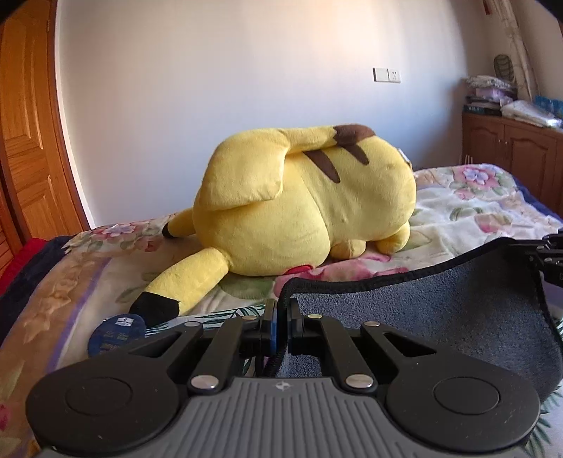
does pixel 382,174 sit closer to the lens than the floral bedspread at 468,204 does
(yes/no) Yes
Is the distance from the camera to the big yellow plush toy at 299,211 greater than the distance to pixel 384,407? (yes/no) Yes
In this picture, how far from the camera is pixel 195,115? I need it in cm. Roughly 117.8 centimeters
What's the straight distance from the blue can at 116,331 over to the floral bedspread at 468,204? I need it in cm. Roughly 73.7 centimeters
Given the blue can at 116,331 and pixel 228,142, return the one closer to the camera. The blue can at 116,331
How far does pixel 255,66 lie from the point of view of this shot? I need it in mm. Roughly 1097 millimeters
